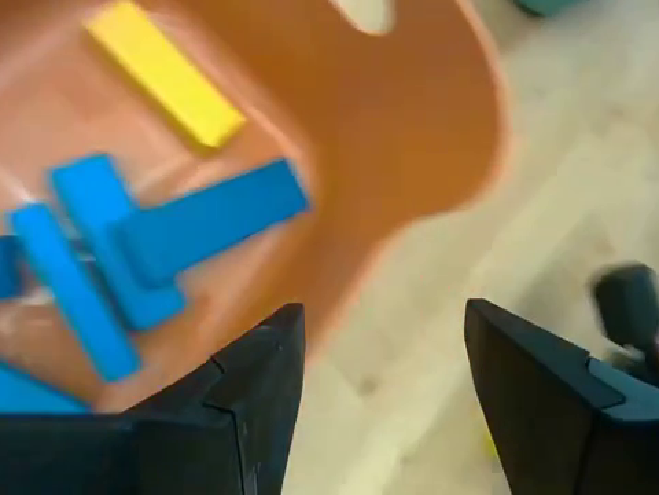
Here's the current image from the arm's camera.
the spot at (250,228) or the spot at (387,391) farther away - The spot at (387,391).
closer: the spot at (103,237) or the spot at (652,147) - The spot at (103,237).
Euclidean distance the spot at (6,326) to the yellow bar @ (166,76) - 12.6 centimetres.
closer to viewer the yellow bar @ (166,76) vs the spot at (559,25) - The yellow bar @ (166,76).
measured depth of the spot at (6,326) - 18.1 centimetres.
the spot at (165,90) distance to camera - 20.4 centimetres.
